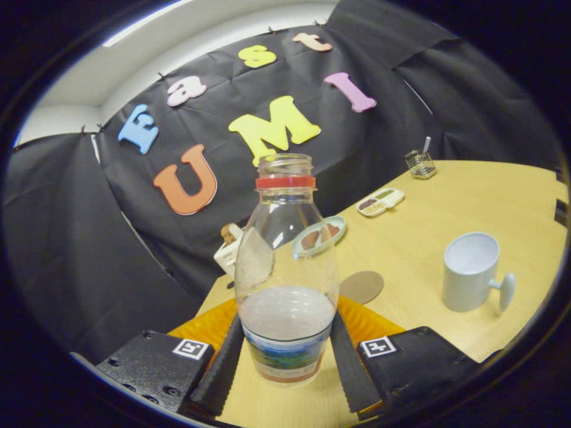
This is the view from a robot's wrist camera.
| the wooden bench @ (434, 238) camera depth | 30.0 centimetres |
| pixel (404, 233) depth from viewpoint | 38.2 centimetres |
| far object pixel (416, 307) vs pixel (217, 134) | Pixel (217, 134) |
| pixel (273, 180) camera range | 9.0 centimetres |
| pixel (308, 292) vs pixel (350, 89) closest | Pixel (308, 292) |
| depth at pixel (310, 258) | 8.8 centimetres |
